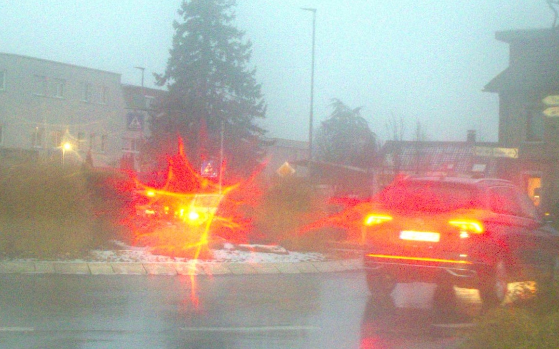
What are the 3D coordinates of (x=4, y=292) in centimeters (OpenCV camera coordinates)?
(-409, 175, 2439)

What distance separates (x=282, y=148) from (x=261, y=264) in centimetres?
3884

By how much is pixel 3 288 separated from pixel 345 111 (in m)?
41.0

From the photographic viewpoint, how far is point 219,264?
24.9 metres

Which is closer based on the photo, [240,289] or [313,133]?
[240,289]

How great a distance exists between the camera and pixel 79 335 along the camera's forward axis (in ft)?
80.9

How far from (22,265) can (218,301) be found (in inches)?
138

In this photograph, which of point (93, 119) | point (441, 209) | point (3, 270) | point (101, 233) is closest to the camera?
point (441, 209)

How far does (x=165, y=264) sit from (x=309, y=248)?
260 inches

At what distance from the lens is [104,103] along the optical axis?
2985 inches

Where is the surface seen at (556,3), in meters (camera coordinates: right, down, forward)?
(2.52, -1.55, 15.11)

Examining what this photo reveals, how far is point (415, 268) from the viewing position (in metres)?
21.1

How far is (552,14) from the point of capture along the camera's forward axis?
1491cm

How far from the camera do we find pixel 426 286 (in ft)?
69.2

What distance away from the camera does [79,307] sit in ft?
81.1

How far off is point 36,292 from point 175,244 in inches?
96.0

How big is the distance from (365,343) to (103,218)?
17.8 ft

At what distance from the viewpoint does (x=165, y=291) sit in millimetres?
24997

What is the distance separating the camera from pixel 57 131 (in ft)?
248

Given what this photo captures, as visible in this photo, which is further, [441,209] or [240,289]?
[240,289]

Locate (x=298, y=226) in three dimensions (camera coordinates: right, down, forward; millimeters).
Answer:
(355, 961, 30291)

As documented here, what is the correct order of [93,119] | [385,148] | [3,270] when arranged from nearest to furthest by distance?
[3,270] < [385,148] < [93,119]

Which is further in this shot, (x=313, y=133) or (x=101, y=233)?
(x=313, y=133)
